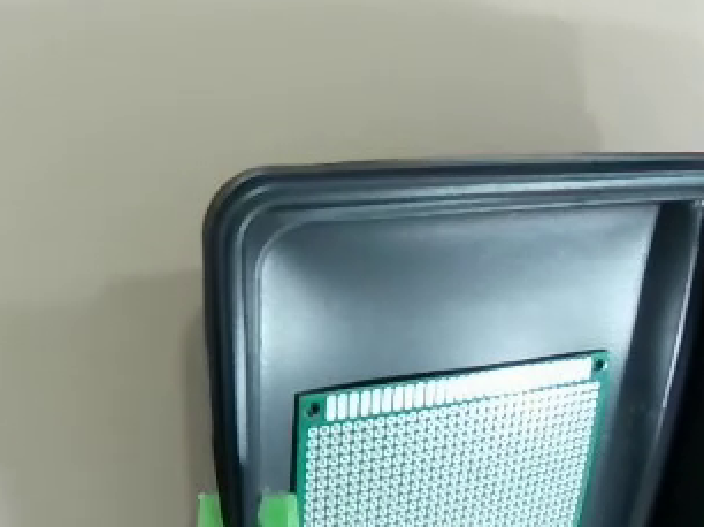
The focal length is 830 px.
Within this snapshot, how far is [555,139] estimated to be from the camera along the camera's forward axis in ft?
0.618

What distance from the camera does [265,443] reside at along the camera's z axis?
0.510ft

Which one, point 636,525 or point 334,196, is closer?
point 334,196

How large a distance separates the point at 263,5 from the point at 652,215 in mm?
93

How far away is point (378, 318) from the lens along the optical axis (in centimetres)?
15.5

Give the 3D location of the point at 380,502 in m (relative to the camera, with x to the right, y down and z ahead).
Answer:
(0.007, 0.049, 0.168)

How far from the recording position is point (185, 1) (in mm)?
145

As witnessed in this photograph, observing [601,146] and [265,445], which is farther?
[601,146]

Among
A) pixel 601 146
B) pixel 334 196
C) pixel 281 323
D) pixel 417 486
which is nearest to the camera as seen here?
pixel 334 196

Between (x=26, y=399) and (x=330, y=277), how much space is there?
6.2 centimetres

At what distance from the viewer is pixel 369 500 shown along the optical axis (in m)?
0.167

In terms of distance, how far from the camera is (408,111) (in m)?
0.170

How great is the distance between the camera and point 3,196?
13.9cm

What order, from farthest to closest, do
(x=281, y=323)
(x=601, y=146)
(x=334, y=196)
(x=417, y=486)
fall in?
(x=601, y=146) → (x=417, y=486) → (x=281, y=323) → (x=334, y=196)

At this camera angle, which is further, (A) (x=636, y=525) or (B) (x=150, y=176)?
(A) (x=636, y=525)

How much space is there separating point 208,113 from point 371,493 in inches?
3.24

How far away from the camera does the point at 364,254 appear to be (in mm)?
150

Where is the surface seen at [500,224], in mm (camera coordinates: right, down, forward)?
(29, -8, 159)

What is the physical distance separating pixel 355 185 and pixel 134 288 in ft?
0.183

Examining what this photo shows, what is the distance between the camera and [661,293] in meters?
0.183

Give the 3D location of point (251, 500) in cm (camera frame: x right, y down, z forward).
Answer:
(-1.5, 3.8, 12.8)

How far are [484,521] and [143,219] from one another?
100 mm

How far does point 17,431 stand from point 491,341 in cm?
9.6
